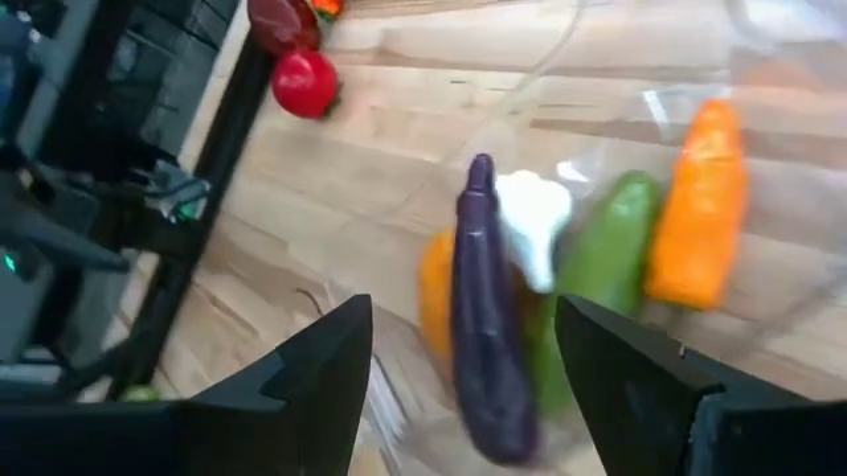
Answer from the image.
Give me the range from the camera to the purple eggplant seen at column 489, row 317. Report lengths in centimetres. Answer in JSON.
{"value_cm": 22.7}
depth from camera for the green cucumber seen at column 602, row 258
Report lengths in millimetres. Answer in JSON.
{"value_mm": 239}
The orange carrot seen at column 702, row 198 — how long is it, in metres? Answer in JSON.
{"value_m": 0.118}
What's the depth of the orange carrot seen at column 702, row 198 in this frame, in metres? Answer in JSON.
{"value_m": 0.222}
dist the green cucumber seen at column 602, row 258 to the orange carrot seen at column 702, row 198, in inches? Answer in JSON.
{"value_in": 2.3}
